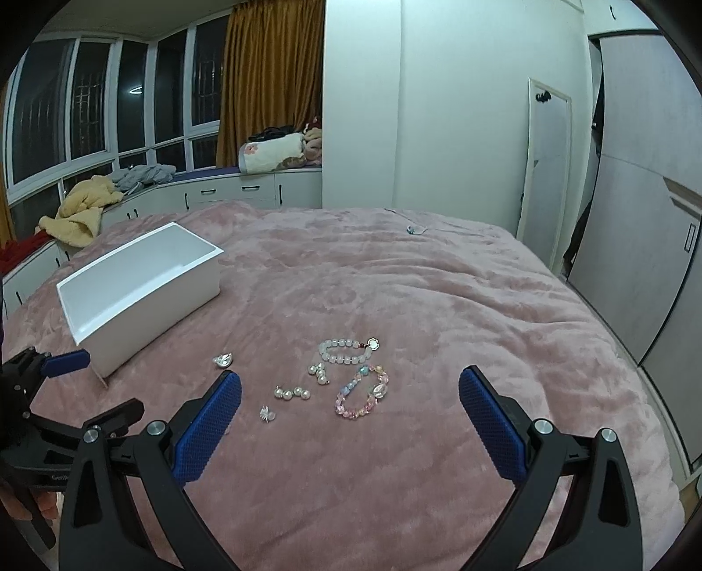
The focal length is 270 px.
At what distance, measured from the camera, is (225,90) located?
1631 millimetres

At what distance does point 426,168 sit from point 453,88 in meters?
0.51

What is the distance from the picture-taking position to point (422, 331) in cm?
41.2

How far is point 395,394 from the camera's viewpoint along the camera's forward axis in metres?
0.32

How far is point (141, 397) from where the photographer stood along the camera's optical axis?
25.7 cm

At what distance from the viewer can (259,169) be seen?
5.146 feet

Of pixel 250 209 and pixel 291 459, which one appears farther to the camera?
pixel 250 209

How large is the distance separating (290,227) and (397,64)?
3.499 feet

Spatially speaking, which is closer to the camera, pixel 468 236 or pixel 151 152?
pixel 468 236

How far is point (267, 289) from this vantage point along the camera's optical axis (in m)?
0.50

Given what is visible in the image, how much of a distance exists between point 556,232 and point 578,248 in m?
0.23

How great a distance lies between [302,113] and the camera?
5.640 feet

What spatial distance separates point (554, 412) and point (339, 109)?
1420 millimetres

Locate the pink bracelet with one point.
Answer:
(362,391)

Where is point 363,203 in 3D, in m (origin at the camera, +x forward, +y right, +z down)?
(1.401, 0.070, -0.480)

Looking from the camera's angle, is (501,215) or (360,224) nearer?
(360,224)

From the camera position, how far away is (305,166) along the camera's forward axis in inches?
63.99

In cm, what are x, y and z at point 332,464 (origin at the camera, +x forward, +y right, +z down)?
(24.3, -1.9, 18.1)
